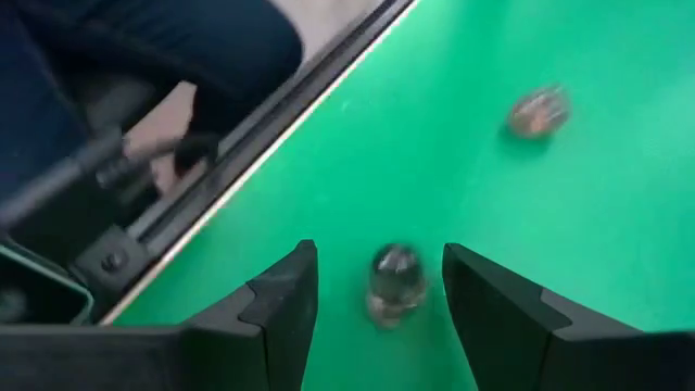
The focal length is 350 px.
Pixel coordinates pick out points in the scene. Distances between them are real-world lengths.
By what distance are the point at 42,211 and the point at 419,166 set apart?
0.131m

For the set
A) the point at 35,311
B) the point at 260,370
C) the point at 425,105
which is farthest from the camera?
the point at 425,105

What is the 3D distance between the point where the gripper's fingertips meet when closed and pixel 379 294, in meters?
0.017

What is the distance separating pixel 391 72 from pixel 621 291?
0.137 m

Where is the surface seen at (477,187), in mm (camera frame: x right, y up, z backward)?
(51, 4, -143)

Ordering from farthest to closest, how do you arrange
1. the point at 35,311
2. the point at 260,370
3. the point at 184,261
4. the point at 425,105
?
the point at 425,105, the point at 184,261, the point at 35,311, the point at 260,370

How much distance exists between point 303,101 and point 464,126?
0.078 m

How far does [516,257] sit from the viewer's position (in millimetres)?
126

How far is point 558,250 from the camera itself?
0.127 meters

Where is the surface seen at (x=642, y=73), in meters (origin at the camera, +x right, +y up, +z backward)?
(0.144, 0.062, -0.173)

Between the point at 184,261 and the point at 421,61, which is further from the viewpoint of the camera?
the point at 421,61

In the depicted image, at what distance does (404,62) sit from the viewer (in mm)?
187

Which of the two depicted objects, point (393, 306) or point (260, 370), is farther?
point (393, 306)

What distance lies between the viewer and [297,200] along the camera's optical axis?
5.72 inches

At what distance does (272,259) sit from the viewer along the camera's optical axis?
0.133 metres

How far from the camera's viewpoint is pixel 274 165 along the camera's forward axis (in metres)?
0.155

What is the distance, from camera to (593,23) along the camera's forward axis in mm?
196

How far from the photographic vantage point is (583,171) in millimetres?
144

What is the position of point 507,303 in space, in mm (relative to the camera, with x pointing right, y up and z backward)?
(31, -21, -69)

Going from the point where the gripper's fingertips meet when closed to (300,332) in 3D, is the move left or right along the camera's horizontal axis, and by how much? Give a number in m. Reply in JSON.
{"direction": "left", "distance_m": 0.022}

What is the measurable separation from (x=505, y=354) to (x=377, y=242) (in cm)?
6.8

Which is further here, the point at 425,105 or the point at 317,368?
the point at 425,105

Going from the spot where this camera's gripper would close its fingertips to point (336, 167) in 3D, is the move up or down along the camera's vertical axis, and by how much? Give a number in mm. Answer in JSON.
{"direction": "up", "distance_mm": 31}

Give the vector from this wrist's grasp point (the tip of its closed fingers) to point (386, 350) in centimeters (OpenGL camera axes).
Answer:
(0.1, -3.1, -0.5)

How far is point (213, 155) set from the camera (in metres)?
0.154

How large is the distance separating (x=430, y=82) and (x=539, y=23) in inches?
3.20
